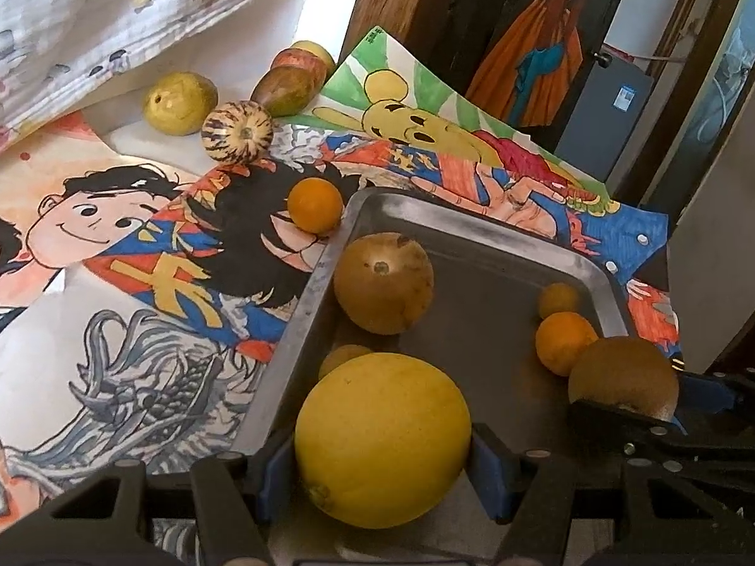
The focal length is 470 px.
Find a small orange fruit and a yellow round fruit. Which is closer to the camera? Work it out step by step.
Small orange fruit: at (563, 333), depth ~ 24.2 cm
Yellow round fruit: at (384, 427), depth ~ 12.4 cm
Compare the depths: 12.4 < 24.2
Closer: yellow round fruit
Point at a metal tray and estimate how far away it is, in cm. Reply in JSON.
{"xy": [479, 325], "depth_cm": 26.6}
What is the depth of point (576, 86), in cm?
124.4
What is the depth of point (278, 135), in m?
0.387
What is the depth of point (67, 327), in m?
0.163
